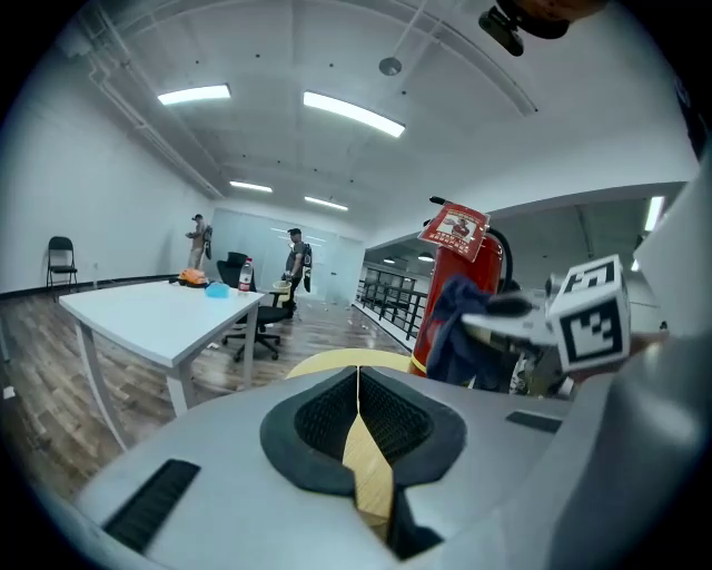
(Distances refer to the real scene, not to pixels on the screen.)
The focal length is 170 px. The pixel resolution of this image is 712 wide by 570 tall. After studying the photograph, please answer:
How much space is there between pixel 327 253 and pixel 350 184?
230.5cm

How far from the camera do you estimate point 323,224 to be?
5422 mm

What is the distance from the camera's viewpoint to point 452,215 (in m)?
0.27

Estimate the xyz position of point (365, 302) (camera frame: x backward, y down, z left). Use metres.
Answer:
(-5.464, 0.572, -0.263)

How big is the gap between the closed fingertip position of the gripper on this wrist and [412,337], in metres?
3.17

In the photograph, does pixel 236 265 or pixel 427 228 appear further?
pixel 236 265

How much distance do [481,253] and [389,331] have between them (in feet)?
10.93

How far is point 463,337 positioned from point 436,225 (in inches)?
7.87

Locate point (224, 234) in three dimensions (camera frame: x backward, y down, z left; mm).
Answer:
(-4471, -1626, 4282)

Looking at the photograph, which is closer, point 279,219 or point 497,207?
point 497,207

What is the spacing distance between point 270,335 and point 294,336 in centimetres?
46.2

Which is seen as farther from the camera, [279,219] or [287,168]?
[279,219]

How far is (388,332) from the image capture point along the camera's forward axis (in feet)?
10.97

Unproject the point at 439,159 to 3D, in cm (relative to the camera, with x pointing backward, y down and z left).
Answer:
(-264.0, -243.8, -160.6)

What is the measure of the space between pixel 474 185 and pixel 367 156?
2.44 metres

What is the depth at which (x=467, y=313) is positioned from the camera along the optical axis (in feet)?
0.65

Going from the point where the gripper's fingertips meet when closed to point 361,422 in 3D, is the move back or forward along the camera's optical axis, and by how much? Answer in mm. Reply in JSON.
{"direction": "forward", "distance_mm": 187}

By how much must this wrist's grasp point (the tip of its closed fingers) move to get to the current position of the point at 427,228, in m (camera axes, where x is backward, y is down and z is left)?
(-0.185, -0.159, -0.124)

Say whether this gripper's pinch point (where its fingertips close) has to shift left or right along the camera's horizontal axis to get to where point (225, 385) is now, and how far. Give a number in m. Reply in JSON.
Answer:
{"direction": "left", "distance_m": 1.045}

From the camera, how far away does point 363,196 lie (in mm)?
5247

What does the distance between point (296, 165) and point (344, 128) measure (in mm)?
2065

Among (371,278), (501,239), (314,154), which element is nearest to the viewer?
(501,239)

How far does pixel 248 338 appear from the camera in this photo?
99.2 cm

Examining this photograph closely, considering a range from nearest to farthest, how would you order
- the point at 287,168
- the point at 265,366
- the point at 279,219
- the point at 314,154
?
the point at 265,366, the point at 314,154, the point at 287,168, the point at 279,219

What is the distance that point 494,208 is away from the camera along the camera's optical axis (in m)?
1.62

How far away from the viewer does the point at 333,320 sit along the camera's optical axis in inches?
141.02

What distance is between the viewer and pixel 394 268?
6.23 m
